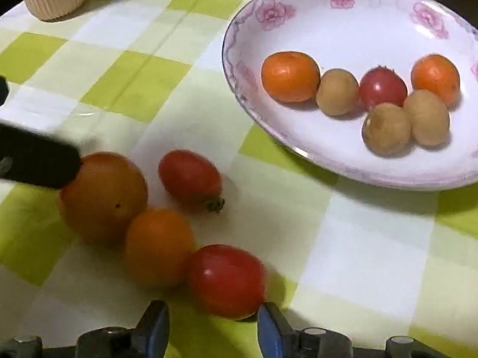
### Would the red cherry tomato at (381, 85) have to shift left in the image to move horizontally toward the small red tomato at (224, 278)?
yes

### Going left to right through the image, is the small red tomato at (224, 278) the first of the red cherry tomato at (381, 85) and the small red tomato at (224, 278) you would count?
yes

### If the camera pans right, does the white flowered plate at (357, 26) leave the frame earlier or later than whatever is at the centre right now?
later

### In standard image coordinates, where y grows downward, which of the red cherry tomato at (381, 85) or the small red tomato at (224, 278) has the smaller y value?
the red cherry tomato

